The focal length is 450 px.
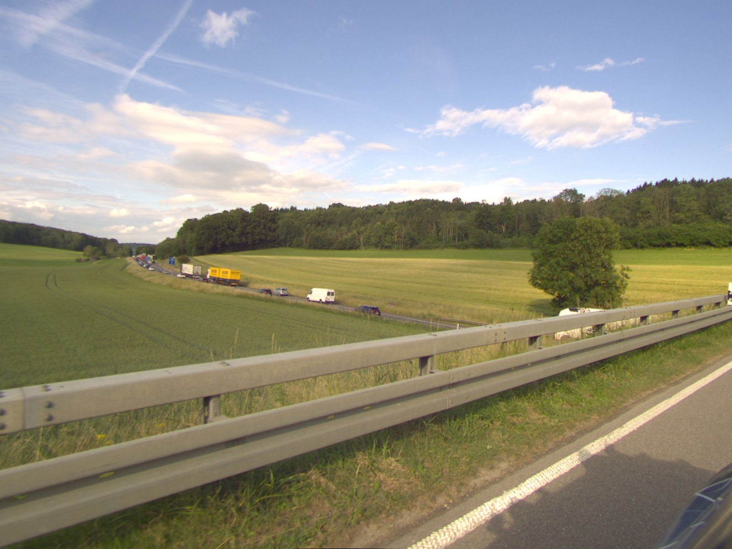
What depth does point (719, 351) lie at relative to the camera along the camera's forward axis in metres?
8.91

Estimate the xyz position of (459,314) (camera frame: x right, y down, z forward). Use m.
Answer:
(12.27, 5.18, 60.97)

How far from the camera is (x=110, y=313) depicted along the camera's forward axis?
50.6 m

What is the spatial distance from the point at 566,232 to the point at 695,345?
53.5m

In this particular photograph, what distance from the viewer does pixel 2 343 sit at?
32578 millimetres

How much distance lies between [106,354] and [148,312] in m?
22.8

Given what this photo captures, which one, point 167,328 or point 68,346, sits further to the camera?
point 167,328

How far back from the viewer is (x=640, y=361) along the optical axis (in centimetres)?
719

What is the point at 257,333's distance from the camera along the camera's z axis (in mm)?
41538

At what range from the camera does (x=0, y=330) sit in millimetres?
37698

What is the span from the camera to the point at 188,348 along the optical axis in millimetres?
34311

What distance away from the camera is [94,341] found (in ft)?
116

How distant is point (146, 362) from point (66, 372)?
15.2ft

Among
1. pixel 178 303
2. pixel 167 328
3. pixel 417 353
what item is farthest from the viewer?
pixel 178 303

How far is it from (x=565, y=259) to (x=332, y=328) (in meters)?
32.3

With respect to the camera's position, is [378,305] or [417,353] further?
[378,305]

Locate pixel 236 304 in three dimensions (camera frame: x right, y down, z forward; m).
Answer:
(-18.60, 4.19, 64.25)

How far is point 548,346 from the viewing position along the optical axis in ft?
32.6

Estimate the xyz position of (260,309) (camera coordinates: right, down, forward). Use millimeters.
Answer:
(-14112, 4449, 59882)

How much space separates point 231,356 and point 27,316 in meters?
29.2

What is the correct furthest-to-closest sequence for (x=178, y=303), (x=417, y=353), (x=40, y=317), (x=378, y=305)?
(x=378, y=305) → (x=178, y=303) → (x=40, y=317) → (x=417, y=353)

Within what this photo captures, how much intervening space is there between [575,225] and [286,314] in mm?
37322

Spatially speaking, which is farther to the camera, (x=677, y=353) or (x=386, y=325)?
(x=386, y=325)
